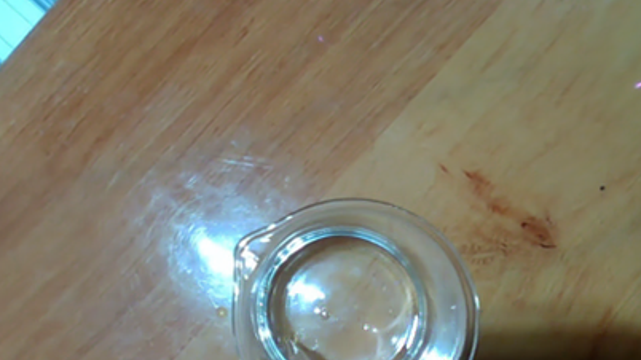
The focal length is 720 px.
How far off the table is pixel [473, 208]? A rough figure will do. About 0 cm.
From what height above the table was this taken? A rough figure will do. About 34 cm.
